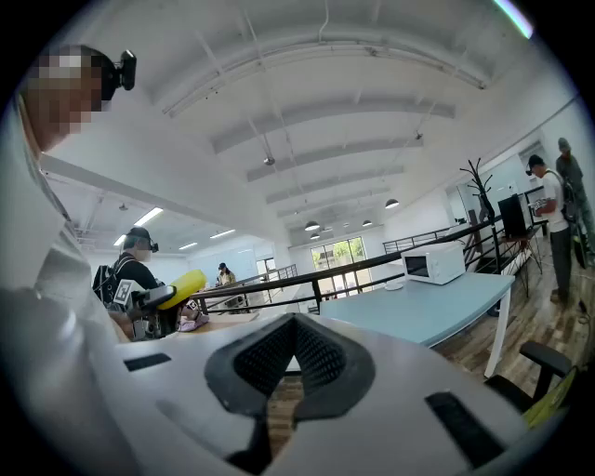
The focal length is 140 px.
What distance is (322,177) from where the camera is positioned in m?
4.515

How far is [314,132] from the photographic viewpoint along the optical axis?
2652mm

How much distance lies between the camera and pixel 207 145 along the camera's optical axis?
6.819 ft

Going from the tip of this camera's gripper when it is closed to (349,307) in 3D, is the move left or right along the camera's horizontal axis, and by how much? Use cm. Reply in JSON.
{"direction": "right", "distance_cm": 38.0}

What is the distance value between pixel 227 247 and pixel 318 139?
5.522 meters

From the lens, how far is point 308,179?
14.891 ft

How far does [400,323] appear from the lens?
0.518 m

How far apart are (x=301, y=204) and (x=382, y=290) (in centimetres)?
538.4

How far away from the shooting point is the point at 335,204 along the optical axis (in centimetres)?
603.9

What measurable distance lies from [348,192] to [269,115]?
4.674 m

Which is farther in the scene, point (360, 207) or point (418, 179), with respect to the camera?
point (360, 207)

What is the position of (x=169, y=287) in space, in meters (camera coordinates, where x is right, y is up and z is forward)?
(-0.282, -0.102, 0.238)

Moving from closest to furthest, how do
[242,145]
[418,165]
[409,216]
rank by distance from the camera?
[242,145] < [418,165] < [409,216]

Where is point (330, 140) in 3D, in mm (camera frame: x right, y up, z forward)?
(822, 2500, 2994)

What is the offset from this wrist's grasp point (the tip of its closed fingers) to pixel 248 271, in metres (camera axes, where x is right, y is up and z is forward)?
(-2.069, -1.203, 5.649)

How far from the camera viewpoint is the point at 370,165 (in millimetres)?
4271

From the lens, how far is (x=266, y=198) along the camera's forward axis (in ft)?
16.397

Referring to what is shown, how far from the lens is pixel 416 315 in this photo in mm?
525

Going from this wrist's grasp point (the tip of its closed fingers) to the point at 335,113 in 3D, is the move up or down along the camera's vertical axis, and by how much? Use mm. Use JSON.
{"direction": "up", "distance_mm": 2377}

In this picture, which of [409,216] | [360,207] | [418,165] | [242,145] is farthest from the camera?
[360,207]

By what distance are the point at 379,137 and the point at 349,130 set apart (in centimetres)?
104.9

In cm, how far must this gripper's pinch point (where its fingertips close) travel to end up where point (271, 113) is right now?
293.8

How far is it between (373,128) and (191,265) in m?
8.650

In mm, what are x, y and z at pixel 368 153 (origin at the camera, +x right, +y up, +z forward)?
(2154, 2655, 3570)

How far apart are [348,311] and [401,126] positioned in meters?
4.442

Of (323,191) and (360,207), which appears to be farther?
(360,207)

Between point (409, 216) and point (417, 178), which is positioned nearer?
point (417, 178)
